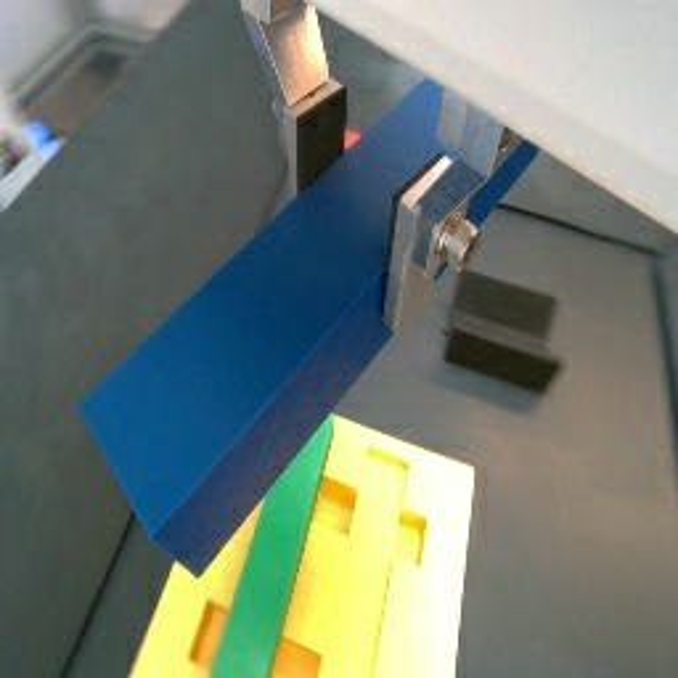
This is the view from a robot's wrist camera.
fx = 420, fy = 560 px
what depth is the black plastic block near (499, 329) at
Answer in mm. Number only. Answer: 511
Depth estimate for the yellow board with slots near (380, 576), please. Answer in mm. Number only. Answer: 343
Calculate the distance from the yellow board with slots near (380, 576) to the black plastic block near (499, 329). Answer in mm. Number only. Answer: 284
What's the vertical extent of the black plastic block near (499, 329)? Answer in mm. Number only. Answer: 48
